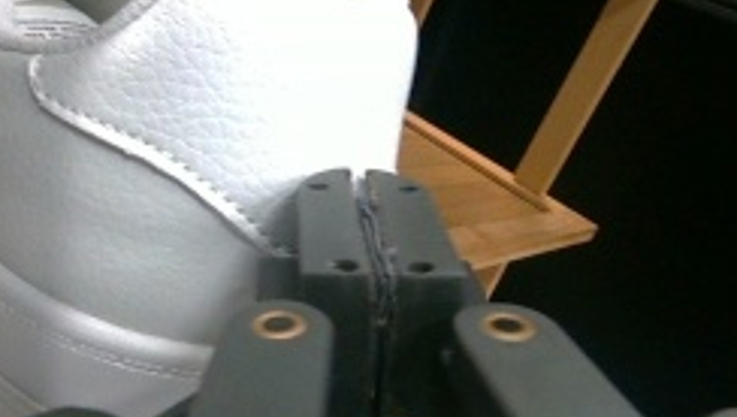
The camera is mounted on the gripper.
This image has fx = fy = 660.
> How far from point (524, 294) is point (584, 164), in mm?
Approximately 288 mm
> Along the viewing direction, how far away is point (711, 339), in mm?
Approximately 1158 mm
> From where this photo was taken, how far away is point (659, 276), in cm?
Approximately 119.9 cm
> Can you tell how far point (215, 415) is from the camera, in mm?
Approximately 61 mm
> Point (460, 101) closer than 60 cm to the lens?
No
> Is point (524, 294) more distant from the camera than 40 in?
Yes
